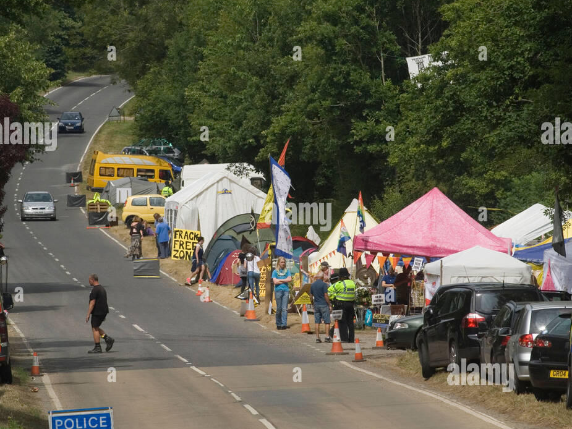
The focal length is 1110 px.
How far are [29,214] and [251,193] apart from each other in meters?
18.8

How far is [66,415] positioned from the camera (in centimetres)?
1409

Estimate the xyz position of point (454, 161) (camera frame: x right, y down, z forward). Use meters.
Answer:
(8.06, -2.55, 52.84)

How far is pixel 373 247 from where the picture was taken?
29.4m

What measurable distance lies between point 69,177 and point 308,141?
1081 inches

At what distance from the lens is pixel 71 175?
79.3 meters

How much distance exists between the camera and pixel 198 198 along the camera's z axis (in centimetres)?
4930

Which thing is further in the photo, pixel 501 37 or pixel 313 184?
pixel 313 184

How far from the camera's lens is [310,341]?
28.8m

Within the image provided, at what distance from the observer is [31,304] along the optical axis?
124 ft

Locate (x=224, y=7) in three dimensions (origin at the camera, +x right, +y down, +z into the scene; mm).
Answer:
(-4290, -14397, 77269)

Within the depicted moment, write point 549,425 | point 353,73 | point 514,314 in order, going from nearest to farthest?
point 549,425
point 514,314
point 353,73

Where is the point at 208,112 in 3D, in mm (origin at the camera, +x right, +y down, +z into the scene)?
(-4866, -6390, 69374)

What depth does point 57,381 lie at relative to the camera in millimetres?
21955

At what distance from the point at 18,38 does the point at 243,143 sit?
15801 mm

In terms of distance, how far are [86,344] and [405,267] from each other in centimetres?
933

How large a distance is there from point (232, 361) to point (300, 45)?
134 feet

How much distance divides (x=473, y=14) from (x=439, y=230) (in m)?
6.25

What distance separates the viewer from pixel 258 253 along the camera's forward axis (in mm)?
40552

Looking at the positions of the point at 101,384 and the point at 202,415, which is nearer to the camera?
the point at 202,415

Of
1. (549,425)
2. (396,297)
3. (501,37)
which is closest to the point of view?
(549,425)

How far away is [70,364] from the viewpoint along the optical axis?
24880 mm

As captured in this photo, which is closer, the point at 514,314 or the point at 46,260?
the point at 514,314
